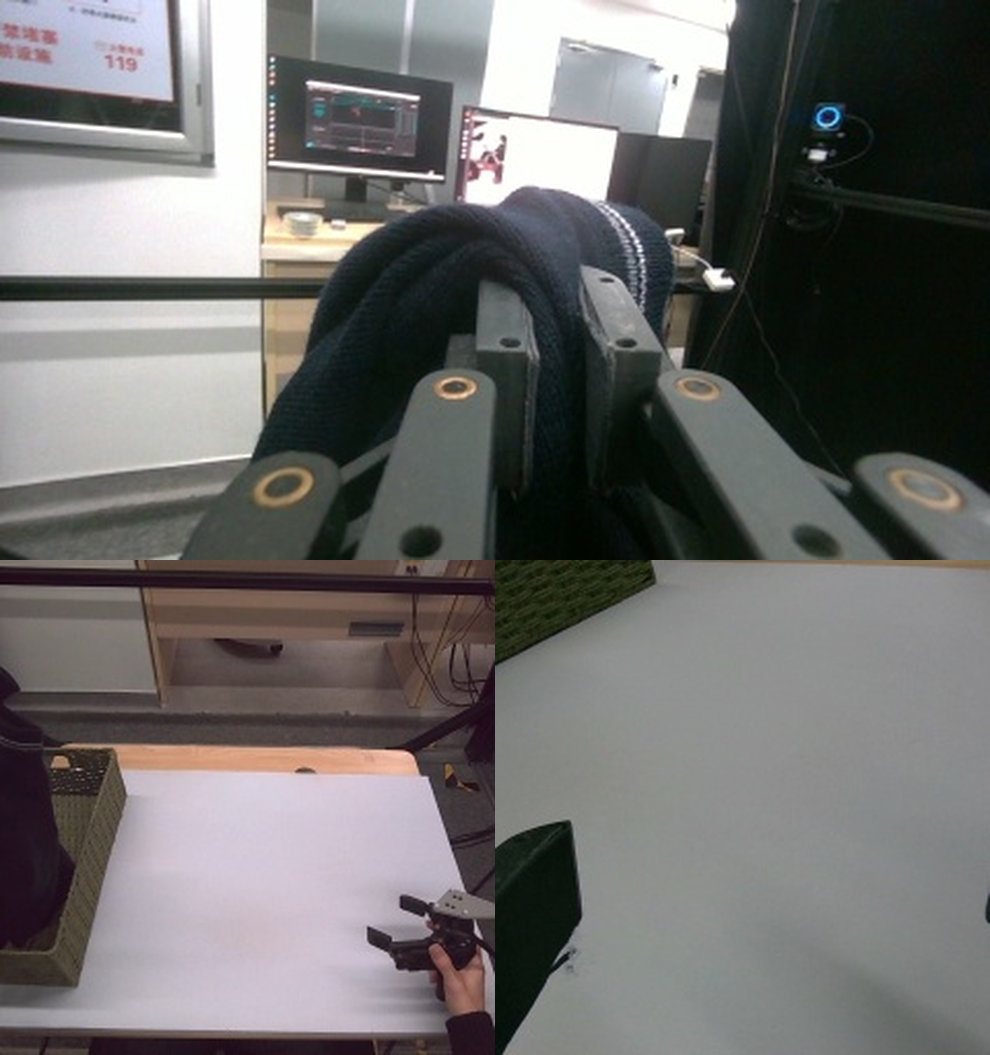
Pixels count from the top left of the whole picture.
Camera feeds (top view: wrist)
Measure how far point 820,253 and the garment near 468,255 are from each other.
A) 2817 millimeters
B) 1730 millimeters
B
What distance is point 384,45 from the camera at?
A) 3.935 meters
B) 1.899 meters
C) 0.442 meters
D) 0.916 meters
B
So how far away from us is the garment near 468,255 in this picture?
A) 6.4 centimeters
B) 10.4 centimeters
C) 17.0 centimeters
B
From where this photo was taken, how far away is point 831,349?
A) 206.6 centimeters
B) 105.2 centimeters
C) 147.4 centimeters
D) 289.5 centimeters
C
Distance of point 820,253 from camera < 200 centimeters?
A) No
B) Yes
B
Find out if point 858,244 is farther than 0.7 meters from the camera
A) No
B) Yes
B
